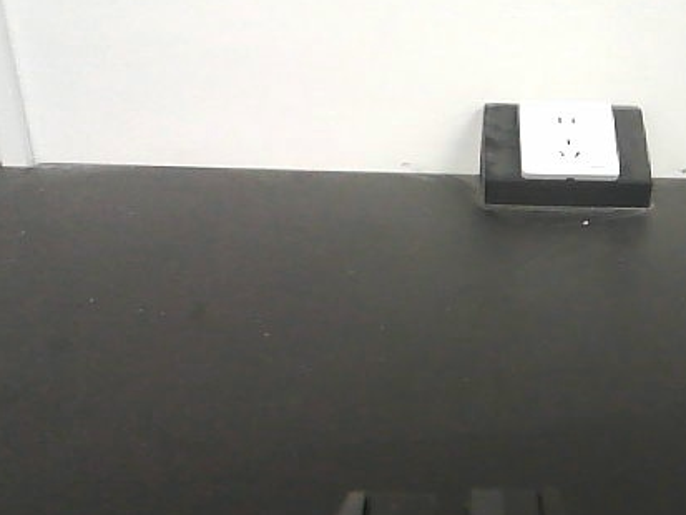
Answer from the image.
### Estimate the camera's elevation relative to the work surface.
The camera is at 0.244 metres.

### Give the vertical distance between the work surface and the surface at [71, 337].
It's 0.000 metres up.

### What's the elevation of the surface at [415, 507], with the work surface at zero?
Its height is 0.170 metres.

